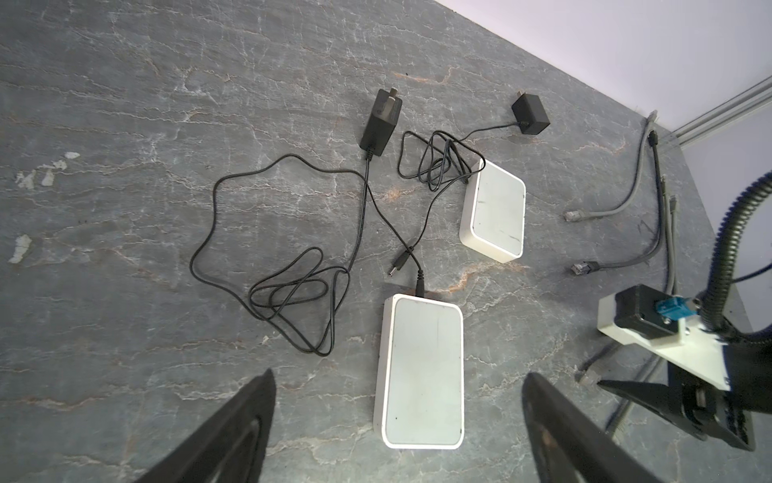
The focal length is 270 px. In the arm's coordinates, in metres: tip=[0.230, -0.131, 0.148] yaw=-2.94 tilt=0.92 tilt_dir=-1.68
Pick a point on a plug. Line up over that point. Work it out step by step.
Plug: pixel (384, 114)
Going straight down, the gripper lands at: (321, 376)
Offset right in the image ≈ 0.030 m
Offset up in the image ≈ 0.211 m
Image right, in the arm's axes = (cos(yaw), sin(yaw)) = (cos(-2.94), sin(-2.94)) = (-0.980, -0.200)
Image up, in the arm's axes = (-sin(yaw), cos(yaw)) = (0.200, -0.980)
Move = offset right × image right + offset up × image up = 0.030 × (-0.980, -0.200) + 0.211 × (0.200, -0.980) = (0.013, -0.213) m
Target = tip + move = (0.230, -0.131) + (0.013, -0.213) = (0.243, -0.344) m
Length of the move = √(0.013² + (-0.213)²) = 0.213 m
Lined up before the move (within 0.02 m)? 0.213 ≥ 0.02, so no
